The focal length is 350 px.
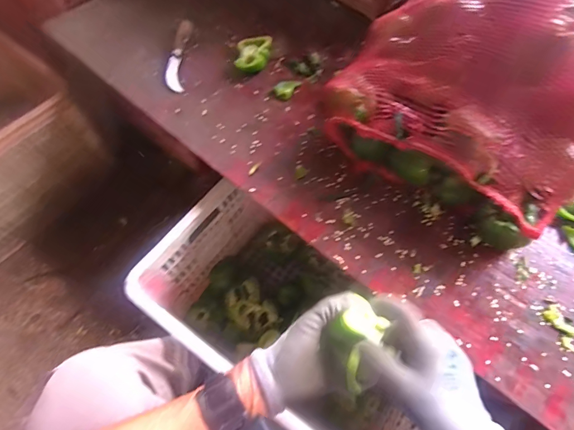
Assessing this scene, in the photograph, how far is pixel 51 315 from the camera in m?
0.910

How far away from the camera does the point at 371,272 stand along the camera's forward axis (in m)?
0.520

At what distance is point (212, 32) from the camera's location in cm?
80.9

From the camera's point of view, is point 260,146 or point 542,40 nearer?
point 542,40

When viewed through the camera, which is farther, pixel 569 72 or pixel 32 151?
pixel 32 151

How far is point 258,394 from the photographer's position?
0.339m

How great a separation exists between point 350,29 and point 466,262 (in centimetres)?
59.8

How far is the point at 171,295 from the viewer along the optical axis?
0.742 m

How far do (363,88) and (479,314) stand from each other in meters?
0.376

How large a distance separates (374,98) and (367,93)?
15 mm

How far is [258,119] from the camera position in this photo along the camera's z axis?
66.6 cm

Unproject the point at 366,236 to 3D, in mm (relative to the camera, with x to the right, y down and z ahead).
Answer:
(128, 34, 548)

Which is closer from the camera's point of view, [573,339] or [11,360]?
[573,339]

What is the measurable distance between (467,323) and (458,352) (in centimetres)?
19.2

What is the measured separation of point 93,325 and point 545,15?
1056mm

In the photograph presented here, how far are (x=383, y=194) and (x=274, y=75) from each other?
0.344 meters

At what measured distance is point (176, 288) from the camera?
2.430 feet

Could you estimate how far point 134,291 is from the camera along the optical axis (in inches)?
22.97

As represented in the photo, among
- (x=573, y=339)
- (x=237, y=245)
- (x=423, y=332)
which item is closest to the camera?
(x=423, y=332)

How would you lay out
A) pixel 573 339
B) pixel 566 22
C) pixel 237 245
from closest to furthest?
1. pixel 566 22
2. pixel 573 339
3. pixel 237 245

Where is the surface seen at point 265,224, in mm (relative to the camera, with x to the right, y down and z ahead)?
(-54, 24, 916)

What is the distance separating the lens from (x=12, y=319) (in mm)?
929

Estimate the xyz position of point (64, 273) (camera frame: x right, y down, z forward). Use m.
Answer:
(-0.606, 0.160, 0.991)
